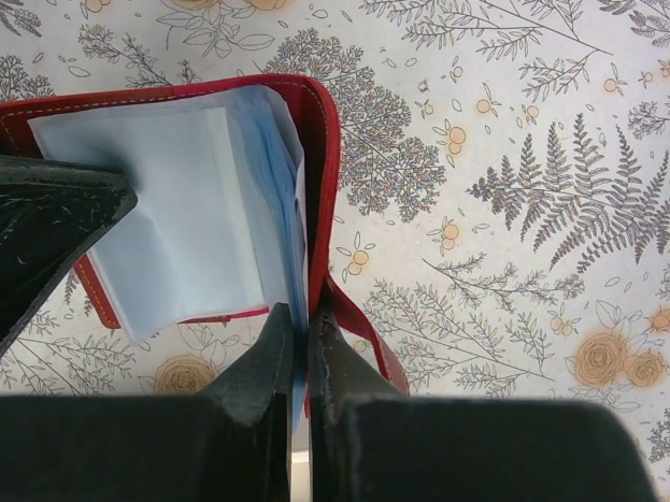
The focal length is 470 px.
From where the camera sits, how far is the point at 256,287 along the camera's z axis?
18.3 centimetres

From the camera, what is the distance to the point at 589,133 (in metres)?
0.313

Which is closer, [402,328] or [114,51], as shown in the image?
[114,51]

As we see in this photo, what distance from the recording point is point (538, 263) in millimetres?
321

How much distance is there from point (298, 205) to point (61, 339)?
214 mm

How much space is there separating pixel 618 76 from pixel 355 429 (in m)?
0.353

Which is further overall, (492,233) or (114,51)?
(492,233)

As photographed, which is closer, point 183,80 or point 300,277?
point 300,277

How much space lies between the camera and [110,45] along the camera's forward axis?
0.243 m

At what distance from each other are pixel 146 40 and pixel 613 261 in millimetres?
331

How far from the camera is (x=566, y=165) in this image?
0.313m

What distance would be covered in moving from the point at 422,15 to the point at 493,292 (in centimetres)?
18.0

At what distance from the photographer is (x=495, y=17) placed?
28.6 centimetres

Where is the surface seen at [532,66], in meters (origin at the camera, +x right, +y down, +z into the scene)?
(0.122, -0.115, 0.297)

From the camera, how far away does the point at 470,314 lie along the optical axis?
0.317 metres

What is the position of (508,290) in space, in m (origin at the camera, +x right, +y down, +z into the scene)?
(0.116, 0.027, 0.320)

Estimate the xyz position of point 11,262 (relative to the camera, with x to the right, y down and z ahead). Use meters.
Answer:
(-0.092, 0.003, 0.125)

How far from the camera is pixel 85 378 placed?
0.883ft

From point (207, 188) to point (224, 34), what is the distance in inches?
5.43

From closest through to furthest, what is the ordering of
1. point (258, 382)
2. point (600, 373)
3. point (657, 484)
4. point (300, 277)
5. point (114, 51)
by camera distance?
point (258, 382) → point (300, 277) → point (114, 51) → point (600, 373) → point (657, 484)

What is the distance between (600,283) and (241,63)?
280 millimetres

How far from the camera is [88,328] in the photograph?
0.869ft

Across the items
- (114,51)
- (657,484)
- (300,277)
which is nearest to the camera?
(300,277)
